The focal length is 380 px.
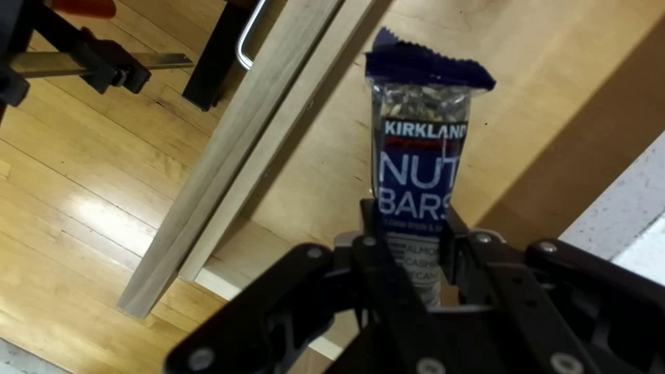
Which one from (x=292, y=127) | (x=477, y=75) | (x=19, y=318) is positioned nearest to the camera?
(x=477, y=75)

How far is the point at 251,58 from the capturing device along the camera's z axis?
10.54 inches

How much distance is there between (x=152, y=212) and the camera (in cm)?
113.2

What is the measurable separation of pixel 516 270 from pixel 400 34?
227 millimetres

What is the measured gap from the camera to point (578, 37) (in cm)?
27.9

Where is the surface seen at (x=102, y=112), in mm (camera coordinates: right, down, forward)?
(-638, -190, 1037)

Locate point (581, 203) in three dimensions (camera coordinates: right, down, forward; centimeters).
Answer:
(20.5, 1.7, 31.7)

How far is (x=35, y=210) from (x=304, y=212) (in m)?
1.200

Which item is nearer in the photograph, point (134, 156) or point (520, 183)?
point (520, 183)

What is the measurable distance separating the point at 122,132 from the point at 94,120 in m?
0.079

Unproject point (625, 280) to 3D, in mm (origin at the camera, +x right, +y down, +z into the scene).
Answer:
(79, 27, 103)

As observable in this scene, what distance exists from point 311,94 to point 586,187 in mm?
247

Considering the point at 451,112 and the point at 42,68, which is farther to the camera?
the point at 42,68

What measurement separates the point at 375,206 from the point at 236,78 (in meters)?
0.926

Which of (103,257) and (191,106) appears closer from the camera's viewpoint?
(191,106)

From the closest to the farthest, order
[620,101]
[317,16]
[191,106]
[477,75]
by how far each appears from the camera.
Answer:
[477,75], [317,16], [620,101], [191,106]

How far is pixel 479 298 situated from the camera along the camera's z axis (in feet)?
0.362

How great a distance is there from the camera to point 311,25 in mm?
185

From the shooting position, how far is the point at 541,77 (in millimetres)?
288

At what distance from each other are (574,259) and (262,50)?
0.159 metres

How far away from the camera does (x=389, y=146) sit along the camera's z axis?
0.134m

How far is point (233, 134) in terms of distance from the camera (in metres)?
0.204

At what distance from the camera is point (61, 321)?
4.203ft
